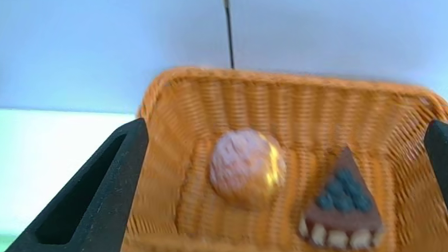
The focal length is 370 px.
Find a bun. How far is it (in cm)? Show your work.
Location: (245, 167)
Edges: (210, 156), (283, 179)
Size in pixels = √((283 − 210)² + (179 − 156)²) = 77 px
Physical size ≈ 7.3 cm
Depth = focal length × physical size ÷ size in pixels = 370 × 7.3 ÷ 77 = 35.1 cm
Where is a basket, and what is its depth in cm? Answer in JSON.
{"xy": [285, 106], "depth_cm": 39.8}
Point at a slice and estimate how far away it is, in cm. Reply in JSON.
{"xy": [343, 207], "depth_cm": 32.2}
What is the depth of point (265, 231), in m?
0.368
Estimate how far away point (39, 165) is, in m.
0.434
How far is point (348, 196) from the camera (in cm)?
32.9
